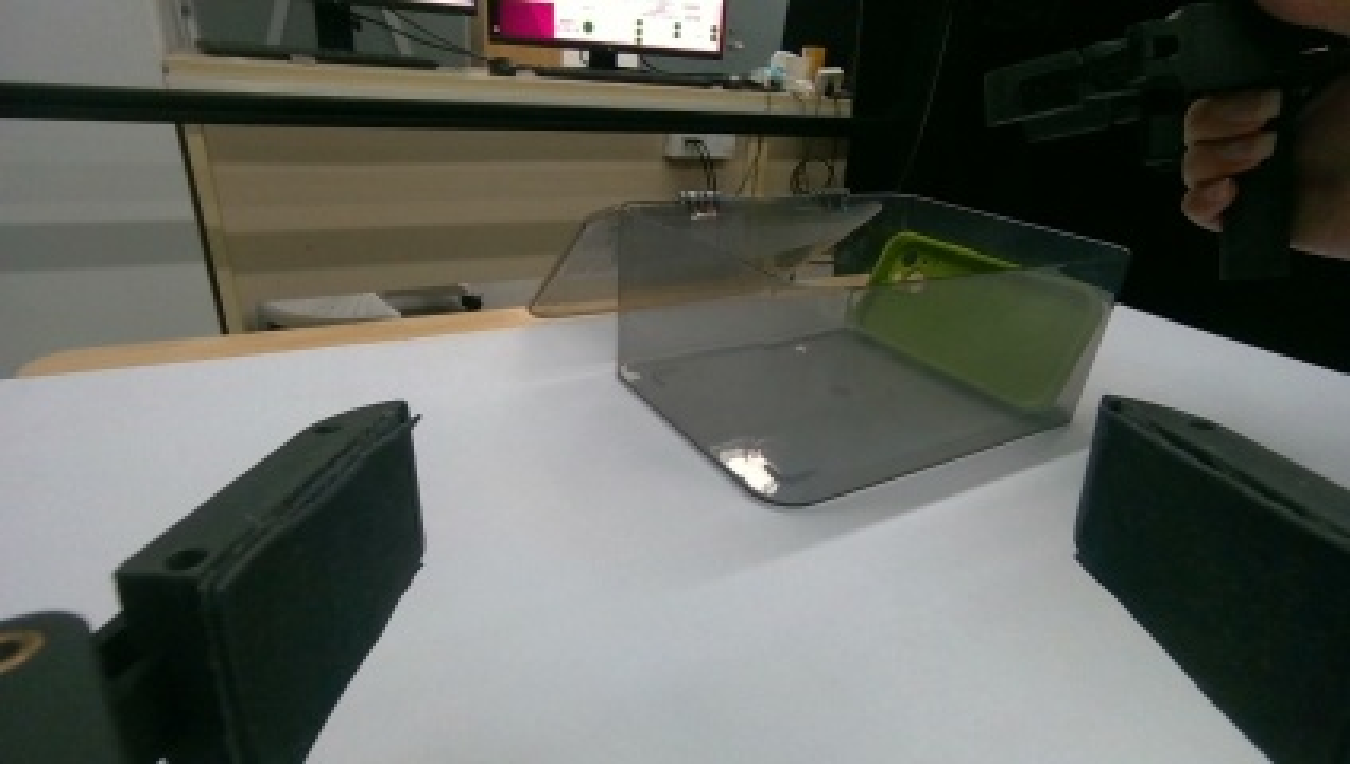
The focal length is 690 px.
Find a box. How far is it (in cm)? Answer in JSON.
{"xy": [861, 332], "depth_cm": 26.7}
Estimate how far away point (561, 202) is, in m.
1.507
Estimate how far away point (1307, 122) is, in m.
0.303
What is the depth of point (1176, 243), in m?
0.994
